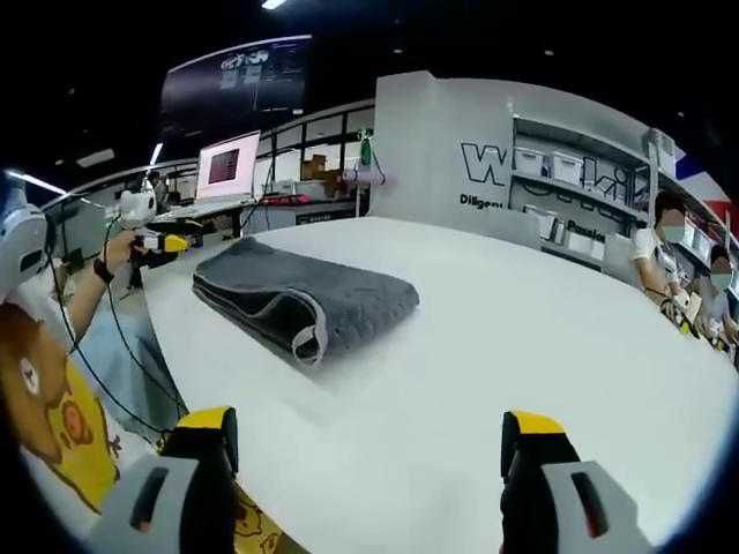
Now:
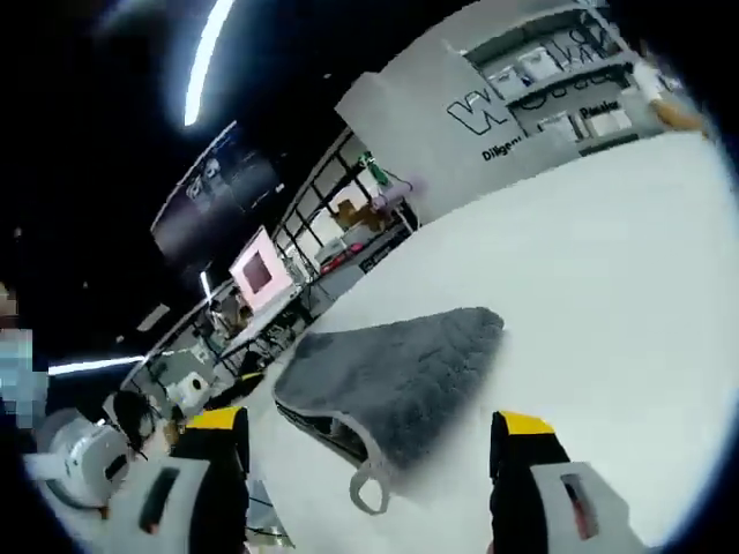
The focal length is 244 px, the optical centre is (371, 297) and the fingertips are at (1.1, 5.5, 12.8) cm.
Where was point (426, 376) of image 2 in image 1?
[365, 300]
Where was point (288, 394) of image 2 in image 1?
[211, 274]
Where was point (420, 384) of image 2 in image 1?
[361, 301]
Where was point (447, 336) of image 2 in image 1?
[382, 285]
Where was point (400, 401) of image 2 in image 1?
[346, 301]
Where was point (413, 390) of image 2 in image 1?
[356, 301]
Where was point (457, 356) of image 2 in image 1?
[388, 300]
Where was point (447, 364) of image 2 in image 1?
[379, 301]
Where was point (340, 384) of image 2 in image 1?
[278, 281]
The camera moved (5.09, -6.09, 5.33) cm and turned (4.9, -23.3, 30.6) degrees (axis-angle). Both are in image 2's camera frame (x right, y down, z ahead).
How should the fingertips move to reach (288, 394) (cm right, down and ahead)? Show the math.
Same point in image 1: (211, 274)
Lens distortion: too large to triangulate
Depth: about 33.6 cm
Right of the camera: about -12.7 cm
Down from the camera: about 14.8 cm
From the fingertips = (right, down, depth) - fingertips = (-12.7, 14.8, 33.6) - (1.1, 5.5, 12.8) = (-13.8, 9.3, 20.8) cm
Between the fingers? no
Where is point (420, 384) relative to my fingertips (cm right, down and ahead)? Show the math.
Same point in image 1: (361, 301)
Lens distortion: too large to triangulate
Depth: about 16.7 cm
Right of the camera: about 3.6 cm
Down from the camera: about 6.4 cm
From the fingertips = (right, down, depth) - fingertips = (3.6, 6.4, 16.7) - (1.1, 5.5, 12.8) = (2.5, 0.9, 3.9) cm
Between the fingers? no
